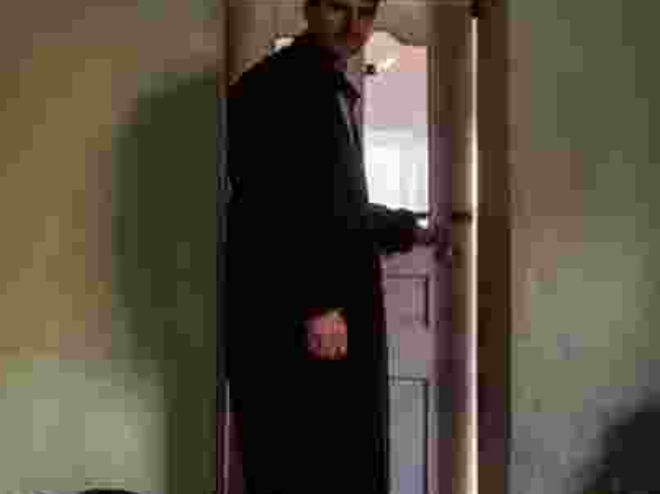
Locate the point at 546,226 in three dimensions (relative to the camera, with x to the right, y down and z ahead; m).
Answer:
(0.70, -0.06, 3.35)

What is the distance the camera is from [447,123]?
347cm

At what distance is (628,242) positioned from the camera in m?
3.41

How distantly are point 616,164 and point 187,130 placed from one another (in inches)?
56.1

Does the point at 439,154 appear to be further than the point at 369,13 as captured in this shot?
Yes

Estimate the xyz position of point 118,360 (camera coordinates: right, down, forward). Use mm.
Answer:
(-686, 369, 3166)

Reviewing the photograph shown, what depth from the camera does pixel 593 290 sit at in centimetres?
337

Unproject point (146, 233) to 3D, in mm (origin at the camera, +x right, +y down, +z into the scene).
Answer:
(-603, -44, 3232)

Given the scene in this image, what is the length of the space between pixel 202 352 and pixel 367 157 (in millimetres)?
859

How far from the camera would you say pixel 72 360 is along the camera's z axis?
3143 millimetres

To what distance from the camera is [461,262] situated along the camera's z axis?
3458 millimetres

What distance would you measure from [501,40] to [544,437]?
131 cm

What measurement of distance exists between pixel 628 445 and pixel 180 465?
4.81 ft

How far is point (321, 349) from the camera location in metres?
2.65

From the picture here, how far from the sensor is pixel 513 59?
3.39 m

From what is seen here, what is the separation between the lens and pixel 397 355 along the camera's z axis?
3.38m

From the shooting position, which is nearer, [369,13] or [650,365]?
[369,13]

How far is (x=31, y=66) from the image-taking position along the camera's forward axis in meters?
3.22

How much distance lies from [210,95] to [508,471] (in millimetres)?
1559

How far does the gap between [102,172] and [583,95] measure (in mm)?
1608
